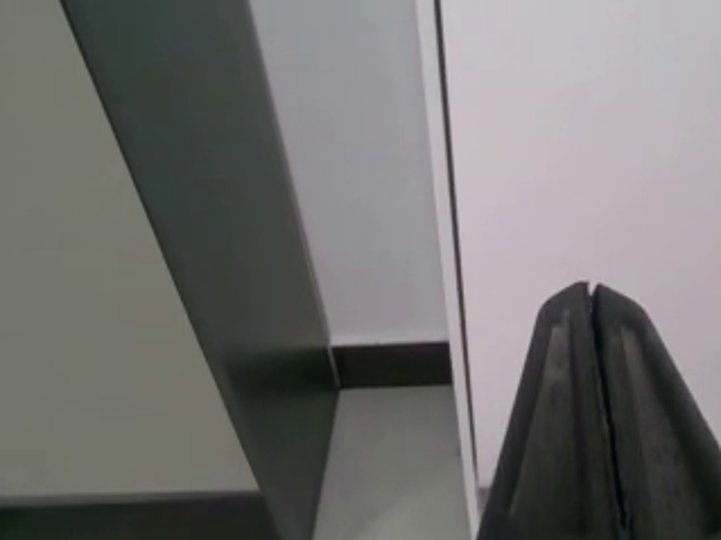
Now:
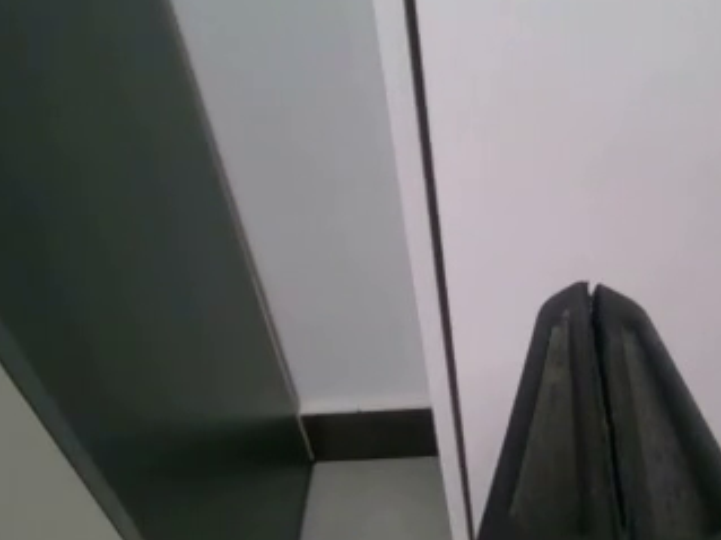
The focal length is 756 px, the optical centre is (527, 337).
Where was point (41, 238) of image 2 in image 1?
[188, 176]
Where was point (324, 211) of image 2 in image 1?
[359, 176]
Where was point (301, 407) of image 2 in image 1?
[331, 340]
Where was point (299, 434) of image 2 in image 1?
[329, 364]
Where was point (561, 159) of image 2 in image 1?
[532, 120]
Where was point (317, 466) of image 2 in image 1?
[342, 393]
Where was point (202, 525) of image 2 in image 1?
[270, 406]
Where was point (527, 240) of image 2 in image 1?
[512, 173]
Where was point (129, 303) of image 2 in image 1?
[230, 231]
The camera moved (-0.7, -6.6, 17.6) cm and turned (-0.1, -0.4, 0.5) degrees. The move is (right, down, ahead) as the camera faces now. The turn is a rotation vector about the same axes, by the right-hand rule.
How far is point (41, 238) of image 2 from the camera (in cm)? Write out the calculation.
In image 1: (188, 176)
Lens distortion: small
With the camera's turn undone = (188, 176) rotated by (0.1, 0.4, -0.5) degrees = (193, 178)
Disparity in x = 193 − 41 = 152 px
Pixels from centre = 193 − 527 = -334 px
Depth = (focal length × move right − pixels from centre × move ahead) ÷ disparity = (756 × (-0.7) − (-334) × 17.6) ÷ 152 = (-529.2 − (-5878.4)) ÷ 152 = 5349.2 ÷ 152 = 35.2 cm
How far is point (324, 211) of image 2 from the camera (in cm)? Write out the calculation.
In image 1: (359, 176)
Lens distortion: small
With the camera's turn undone = (359, 176) rotated by (0.1, 0.4, -0.5) degrees = (363, 176)
Disparity in x = 363 − 324 = 39 px
Pixels from centre = 363 − 527 = -164 px
Depth = (focal length × move right − pixels from centre × move ahead) ÷ disparity = (756 × (-0.7) − (-164) × 17.6) ÷ 39 = (-529.2 − (-2886.4)) ÷ 39 = 2357.2 ÷ 39 = 60.4 cm
